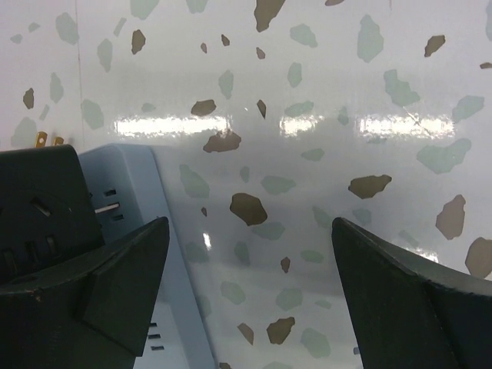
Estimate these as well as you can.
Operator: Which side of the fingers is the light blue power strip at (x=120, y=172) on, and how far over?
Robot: 0.062 m left
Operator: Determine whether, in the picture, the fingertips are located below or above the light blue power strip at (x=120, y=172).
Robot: below
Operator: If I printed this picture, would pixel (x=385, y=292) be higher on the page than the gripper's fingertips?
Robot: no
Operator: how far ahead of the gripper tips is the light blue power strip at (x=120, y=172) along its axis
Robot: 0.017 m
